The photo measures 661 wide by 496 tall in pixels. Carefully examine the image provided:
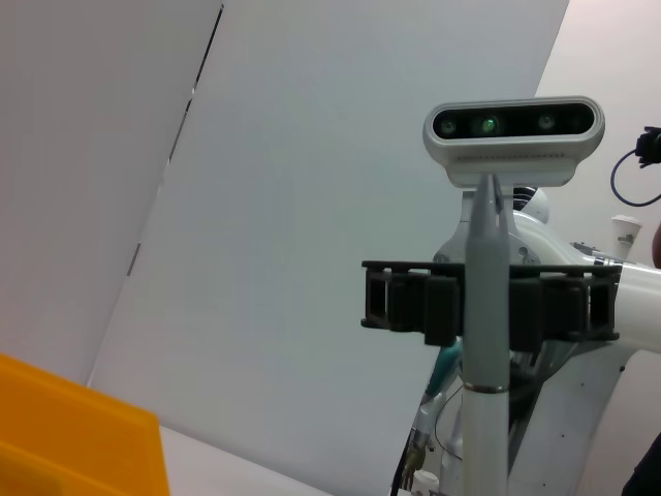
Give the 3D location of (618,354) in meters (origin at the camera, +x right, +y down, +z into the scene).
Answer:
(0.880, 0.311, 1.895)

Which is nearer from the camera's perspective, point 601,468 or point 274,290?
point 274,290

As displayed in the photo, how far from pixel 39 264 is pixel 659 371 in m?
2.010

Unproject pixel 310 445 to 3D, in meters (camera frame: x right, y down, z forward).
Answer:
(-0.016, 0.241, 0.779)

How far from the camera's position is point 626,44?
2.320 m

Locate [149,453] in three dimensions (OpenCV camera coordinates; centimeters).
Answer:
(-12.9, 15.0, 46.9)

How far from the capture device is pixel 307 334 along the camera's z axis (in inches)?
30.73

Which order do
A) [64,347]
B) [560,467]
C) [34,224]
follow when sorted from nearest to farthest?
[34,224] < [64,347] < [560,467]

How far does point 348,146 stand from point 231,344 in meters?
0.287

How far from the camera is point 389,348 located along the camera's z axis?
2.530ft

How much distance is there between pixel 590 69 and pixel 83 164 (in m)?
2.169

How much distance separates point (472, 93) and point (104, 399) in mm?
534

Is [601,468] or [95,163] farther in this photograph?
[601,468]

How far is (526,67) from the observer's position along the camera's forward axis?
0.747 meters

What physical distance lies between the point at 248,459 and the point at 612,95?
81.37 inches

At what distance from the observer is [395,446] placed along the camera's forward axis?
76.9 cm

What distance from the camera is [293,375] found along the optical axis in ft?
2.566

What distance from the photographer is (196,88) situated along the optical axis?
79.4 cm

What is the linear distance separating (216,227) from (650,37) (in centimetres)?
215.7

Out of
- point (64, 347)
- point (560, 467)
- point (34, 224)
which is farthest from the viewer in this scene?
point (560, 467)

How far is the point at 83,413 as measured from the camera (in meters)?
0.471

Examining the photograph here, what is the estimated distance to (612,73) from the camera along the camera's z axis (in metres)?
2.309
